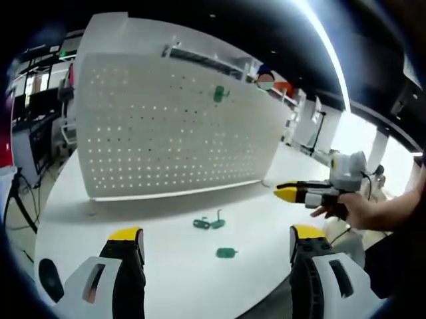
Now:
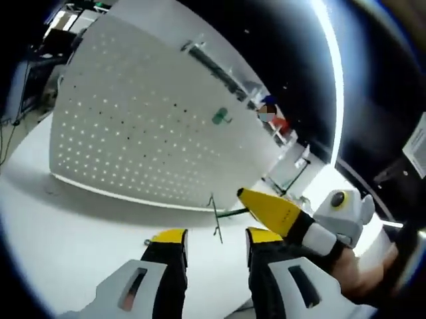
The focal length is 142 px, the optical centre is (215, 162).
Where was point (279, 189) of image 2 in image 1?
[306, 148]
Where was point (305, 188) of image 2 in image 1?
[332, 140]
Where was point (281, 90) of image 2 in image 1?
[271, 56]
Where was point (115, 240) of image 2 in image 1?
[165, 232]
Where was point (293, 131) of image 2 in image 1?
[300, 90]
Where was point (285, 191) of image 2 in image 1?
[312, 148]
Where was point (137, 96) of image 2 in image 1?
[145, 103]
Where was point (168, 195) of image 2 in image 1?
[202, 178]
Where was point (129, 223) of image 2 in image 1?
[174, 214]
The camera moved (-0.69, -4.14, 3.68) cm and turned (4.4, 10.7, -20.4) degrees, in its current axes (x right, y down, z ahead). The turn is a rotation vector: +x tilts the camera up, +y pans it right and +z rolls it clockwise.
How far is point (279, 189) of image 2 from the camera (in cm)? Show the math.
In image 1: (306, 148)
Lens distortion: too large to triangulate
Depth by eye ~ 209.8 cm
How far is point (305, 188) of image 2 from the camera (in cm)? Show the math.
In image 1: (332, 140)
Lens distortion: too large to triangulate
Depth by eye ~ 435.9 cm
